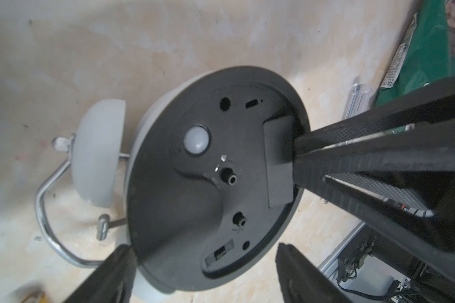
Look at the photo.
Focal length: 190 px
1. What's the distance to the compartment cover @ [276, 163] from the camera position? Give it in inches. Roughly is fine.
Roughly 4 in.
2. Figure out whether the compartment cover @ [276, 163] lies left or right of the hand.
Right.
3. To center the gripper's aim on the compartment cover @ [276, 163], which vertical direction in the camera picture?
Up.
